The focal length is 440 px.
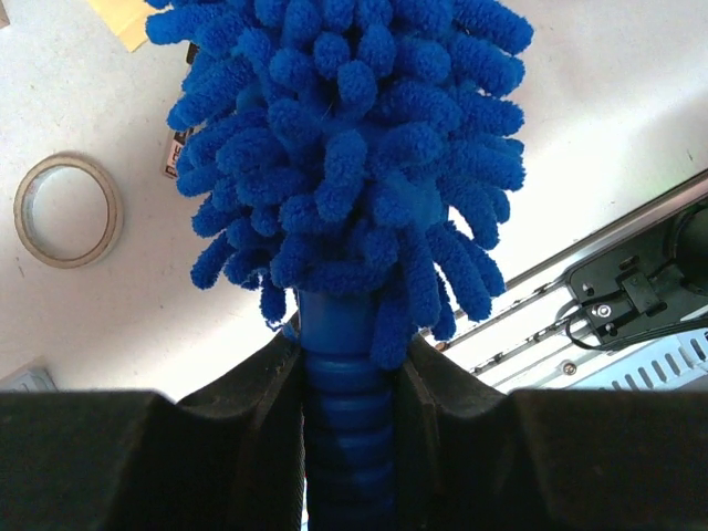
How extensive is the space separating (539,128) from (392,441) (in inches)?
11.56

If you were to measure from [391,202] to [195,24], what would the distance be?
6.2cm

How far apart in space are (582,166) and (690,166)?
78 mm

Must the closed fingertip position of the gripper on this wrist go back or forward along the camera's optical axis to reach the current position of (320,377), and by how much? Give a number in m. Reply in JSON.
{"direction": "back", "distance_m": 0.042}

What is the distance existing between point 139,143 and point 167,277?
4.44 inches

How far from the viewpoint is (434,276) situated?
98 millimetres

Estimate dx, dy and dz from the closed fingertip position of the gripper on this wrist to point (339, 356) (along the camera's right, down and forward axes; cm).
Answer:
(-0.2, 0.5, -4.2)

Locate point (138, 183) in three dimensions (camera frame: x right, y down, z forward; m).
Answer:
(-0.179, -0.068, 0.359)

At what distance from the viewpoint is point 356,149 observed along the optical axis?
0.087 meters

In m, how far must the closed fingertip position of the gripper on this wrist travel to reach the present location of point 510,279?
0.224

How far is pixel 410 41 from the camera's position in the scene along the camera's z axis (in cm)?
9.0

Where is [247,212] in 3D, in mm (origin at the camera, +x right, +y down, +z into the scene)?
(-27, -13, 108)

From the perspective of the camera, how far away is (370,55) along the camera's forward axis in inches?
3.47

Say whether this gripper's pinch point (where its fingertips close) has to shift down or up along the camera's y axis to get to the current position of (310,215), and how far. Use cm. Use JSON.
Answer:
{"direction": "up", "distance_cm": 2.9}

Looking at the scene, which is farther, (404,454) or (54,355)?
(54,355)

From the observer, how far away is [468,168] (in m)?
0.099

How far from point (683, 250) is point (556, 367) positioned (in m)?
0.122

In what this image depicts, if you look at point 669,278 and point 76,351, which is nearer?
point 669,278

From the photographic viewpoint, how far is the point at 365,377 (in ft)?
0.351

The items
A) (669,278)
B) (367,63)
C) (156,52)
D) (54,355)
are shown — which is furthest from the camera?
(54,355)

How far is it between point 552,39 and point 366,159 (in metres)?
0.312

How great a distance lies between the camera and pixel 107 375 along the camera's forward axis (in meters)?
0.371

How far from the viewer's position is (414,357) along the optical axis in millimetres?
100

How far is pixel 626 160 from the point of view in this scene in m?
0.323

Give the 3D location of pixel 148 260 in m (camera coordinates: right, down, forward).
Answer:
(-0.172, -0.004, 0.362)

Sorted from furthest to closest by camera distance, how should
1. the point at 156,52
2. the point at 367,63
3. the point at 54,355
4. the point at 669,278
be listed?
the point at 54,355
the point at 156,52
the point at 669,278
the point at 367,63
